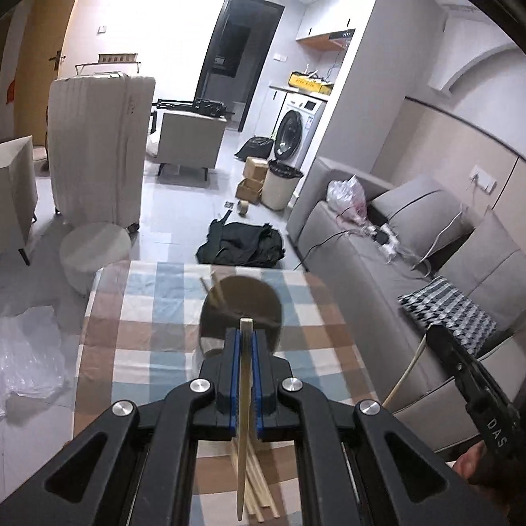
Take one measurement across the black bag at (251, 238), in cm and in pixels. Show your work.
Real size: about 35.8 cm
Edge pixels: (207, 236), (282, 241)
Apparent size = sqrt((282 - 207)^2 + (241 - 236)^2) = 75 px
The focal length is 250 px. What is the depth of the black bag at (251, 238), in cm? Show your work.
Distance = focal length * real size / apparent size = 250 * 35.8 / 75 = 119.3 cm
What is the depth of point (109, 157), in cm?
72.9
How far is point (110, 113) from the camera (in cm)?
61.0
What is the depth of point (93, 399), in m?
0.307
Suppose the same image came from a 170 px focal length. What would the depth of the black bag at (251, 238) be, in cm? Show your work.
Distance = focal length * real size / apparent size = 170 * 35.8 / 75 = 81.1 cm
